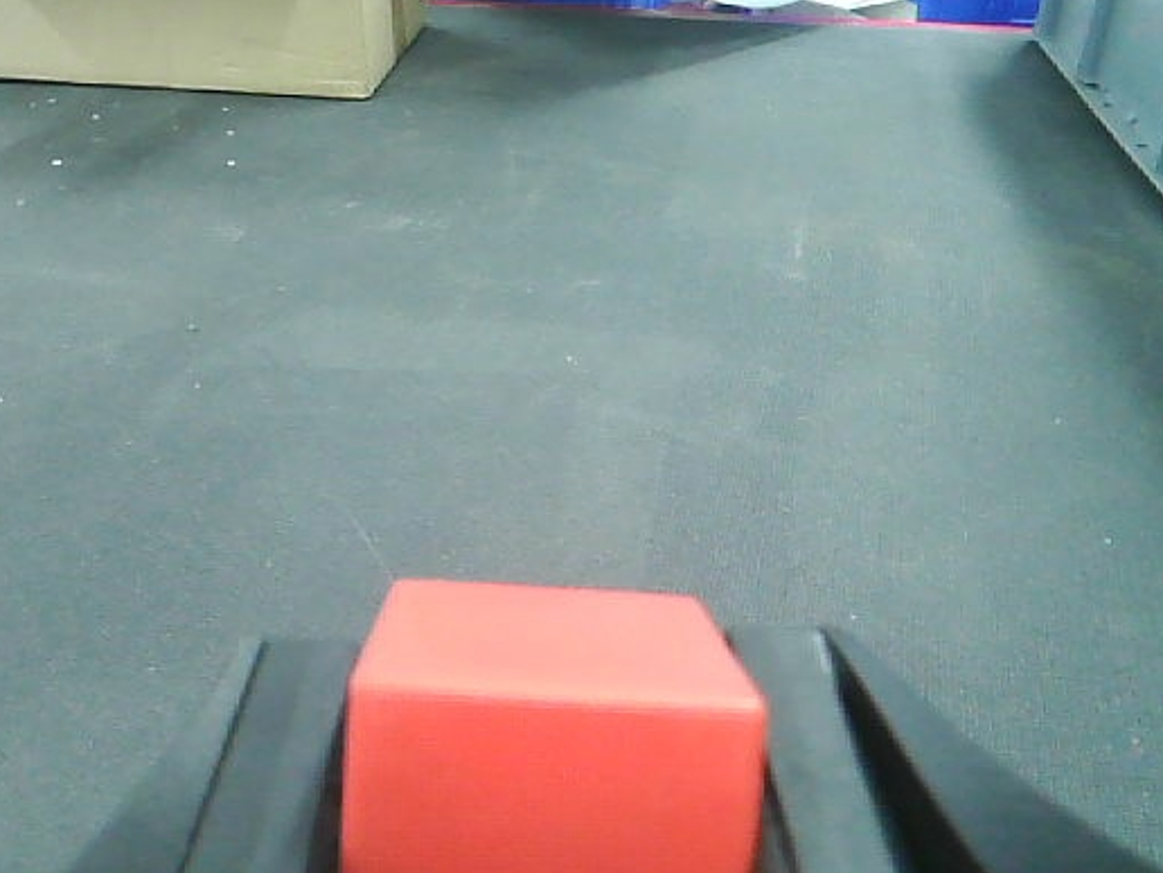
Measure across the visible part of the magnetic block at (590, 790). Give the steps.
Actual span ≈ 3.2 cm
Edges: (344, 780), (761, 797)
Apparent span = √((761 - 344)² + (797 - 780)²) = 417 px
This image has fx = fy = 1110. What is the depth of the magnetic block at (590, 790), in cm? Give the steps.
Distance from the camera = focal length · actual span / apparent span = 1110 · 3.2 / 417 = 8.5 cm
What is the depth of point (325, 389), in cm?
62.6
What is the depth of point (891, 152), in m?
0.901
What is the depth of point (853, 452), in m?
0.569
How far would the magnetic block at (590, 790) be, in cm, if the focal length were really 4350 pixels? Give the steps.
Distance from the camera = focal length · actual span / apparent span = 4350 · 3.2 / 417 = 33.4 cm
